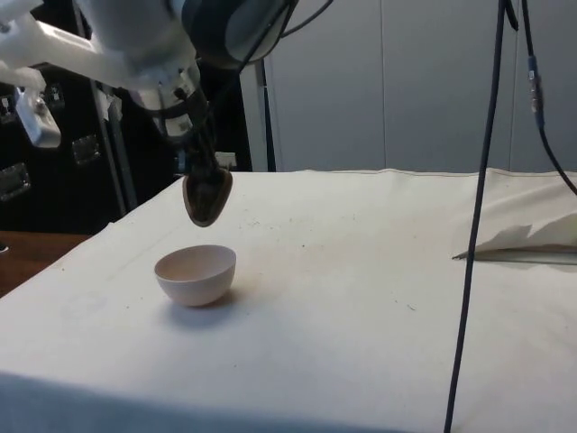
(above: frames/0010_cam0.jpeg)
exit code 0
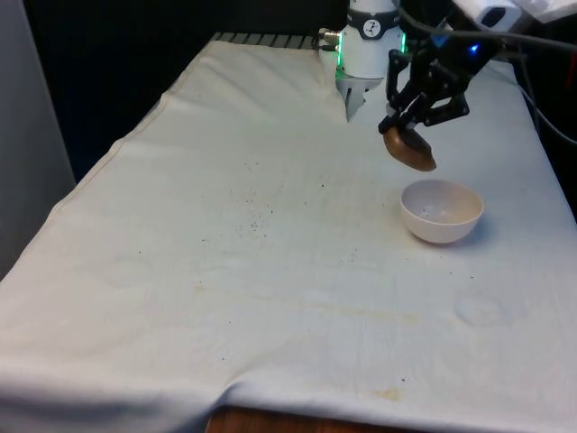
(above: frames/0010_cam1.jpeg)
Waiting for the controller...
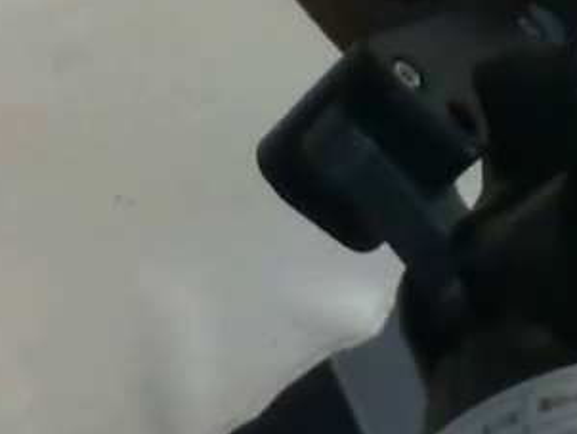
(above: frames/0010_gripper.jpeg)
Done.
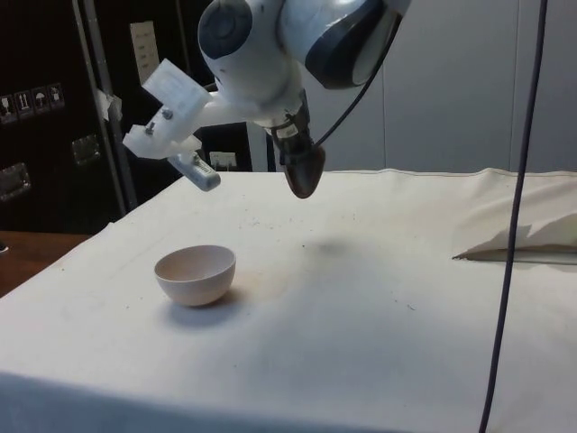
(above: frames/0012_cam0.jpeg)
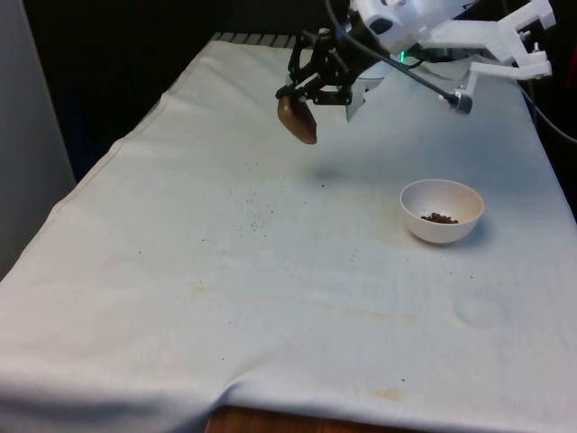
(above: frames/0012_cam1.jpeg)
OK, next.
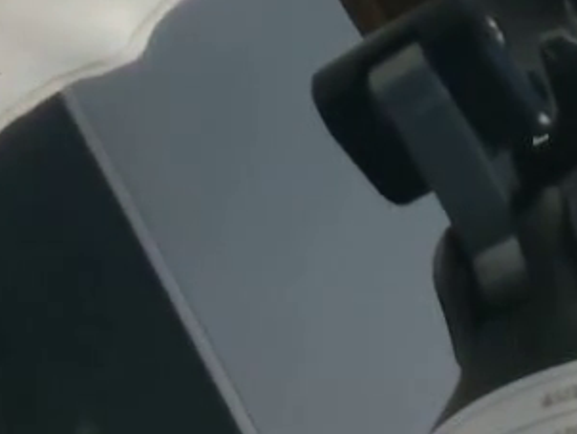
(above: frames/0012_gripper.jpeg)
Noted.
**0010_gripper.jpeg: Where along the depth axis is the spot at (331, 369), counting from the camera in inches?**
69.6 inches.

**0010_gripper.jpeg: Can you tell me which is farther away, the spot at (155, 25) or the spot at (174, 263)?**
The spot at (174, 263).

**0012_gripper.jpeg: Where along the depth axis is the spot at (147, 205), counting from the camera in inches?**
61.0 inches.

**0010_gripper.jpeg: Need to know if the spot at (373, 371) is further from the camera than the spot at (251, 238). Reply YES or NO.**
YES.

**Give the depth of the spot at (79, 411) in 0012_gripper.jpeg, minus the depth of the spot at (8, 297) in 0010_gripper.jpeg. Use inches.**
29.6 inches.

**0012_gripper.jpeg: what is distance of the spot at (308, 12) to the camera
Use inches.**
53.7 inches.

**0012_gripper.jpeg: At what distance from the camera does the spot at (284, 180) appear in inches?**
56.8 inches.

